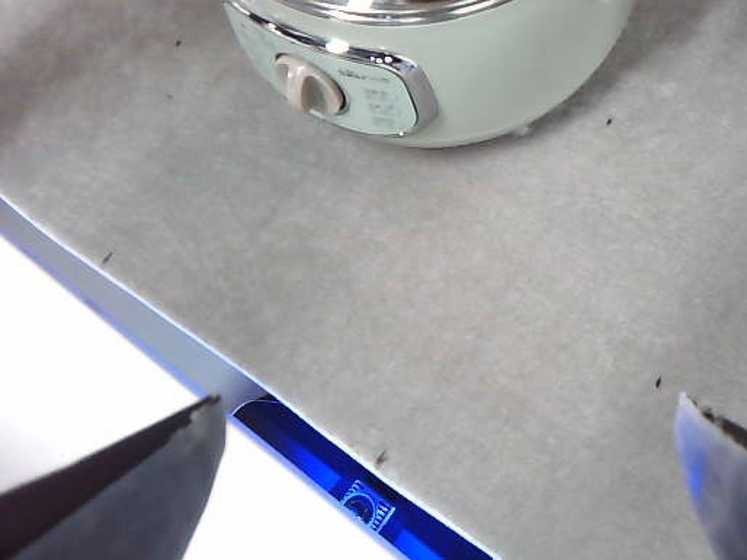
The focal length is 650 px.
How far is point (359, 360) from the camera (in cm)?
39.3
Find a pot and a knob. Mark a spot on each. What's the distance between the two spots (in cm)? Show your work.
Pot: pixel (455, 60), depth: about 32.2 cm
Knob: pixel (310, 89), depth: about 33.8 cm
Gap in the image plane: about 7.6 cm
Depth gap = 33.8 - 32.2 = 1.6 cm
Straight-line distance = sqrt(gap in the image plane^2 + depth gap^2) = sqrt(7.6^2 + 1.6^2) = 7.8 cm
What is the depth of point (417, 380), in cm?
38.6
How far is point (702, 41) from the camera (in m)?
0.43
